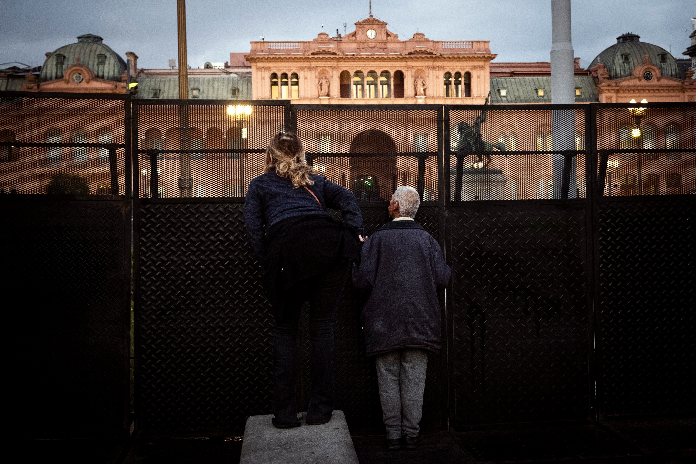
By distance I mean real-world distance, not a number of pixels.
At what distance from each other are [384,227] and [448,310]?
3.59 feet

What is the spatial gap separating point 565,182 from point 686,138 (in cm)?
123

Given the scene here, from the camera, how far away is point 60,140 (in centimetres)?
465

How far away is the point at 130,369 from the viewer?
15.7ft

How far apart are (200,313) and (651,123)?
4.28 m

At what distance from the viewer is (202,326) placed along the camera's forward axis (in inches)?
190

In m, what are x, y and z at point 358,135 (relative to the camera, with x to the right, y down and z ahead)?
(0.09, -0.83, 4.82)

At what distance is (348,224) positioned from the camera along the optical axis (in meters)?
3.92

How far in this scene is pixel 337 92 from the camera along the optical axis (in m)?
52.2

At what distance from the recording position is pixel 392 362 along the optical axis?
4.37m

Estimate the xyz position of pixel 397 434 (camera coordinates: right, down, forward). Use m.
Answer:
(0.39, 1.59, 4.43)

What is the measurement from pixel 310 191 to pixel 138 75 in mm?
59474

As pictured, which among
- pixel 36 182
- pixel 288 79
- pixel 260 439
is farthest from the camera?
pixel 288 79

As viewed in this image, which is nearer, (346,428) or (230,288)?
(346,428)

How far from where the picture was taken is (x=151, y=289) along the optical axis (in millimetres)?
4799

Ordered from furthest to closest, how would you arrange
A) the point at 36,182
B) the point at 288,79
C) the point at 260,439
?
the point at 288,79, the point at 36,182, the point at 260,439

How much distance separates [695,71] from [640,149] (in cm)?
7191

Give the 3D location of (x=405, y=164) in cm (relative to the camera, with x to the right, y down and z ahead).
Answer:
(50, -60, 496)

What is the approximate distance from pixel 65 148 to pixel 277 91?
163 feet

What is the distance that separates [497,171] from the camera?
5.08m

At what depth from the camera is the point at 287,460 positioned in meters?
3.43

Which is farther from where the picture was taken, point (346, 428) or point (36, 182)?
point (36, 182)

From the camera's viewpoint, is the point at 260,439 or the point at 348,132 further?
the point at 348,132
